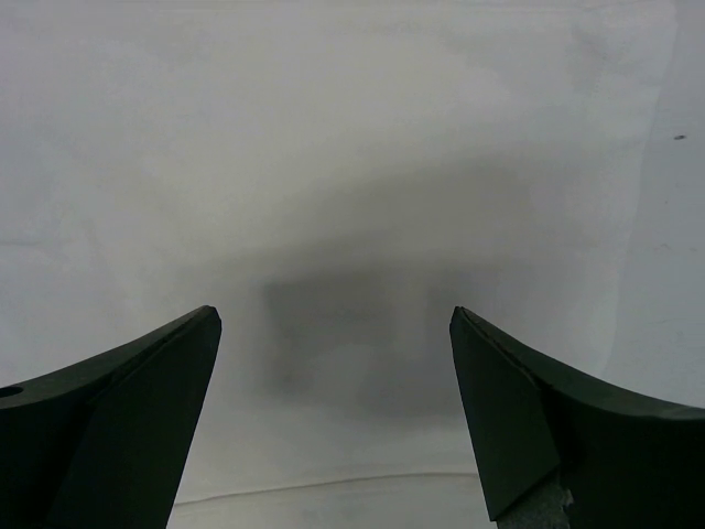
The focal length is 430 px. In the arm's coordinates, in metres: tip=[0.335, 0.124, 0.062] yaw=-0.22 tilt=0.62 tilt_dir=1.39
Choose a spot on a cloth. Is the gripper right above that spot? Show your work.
Cloth: pixel (334, 173)
Where the gripper would land: (341, 278)
Error right in the picture ≈ -0.003 m
Error up in the picture ≈ 0.046 m
Picture right, in the arm's axes = (cos(yaw), sin(yaw)) = (cos(-0.22), sin(-0.22)) = (0.976, -0.218)
Picture up, in the arm's axes = (-sin(yaw), cos(yaw)) = (0.218, 0.976)
Move = error right · picture right + error up · picture up = -0.003 · (0.976, -0.218) + 0.046 · (0.218, 0.976) = (0.007, 0.046) m
Goal = tip + move = (0.335, 0.124) + (0.007, 0.046) = (0.342, 0.170) m
Distance to move = √(0.007² + 0.046²) = 0.047 m
Lined up (within 0.02 m)? 0.047 ≥ 0.02, so no
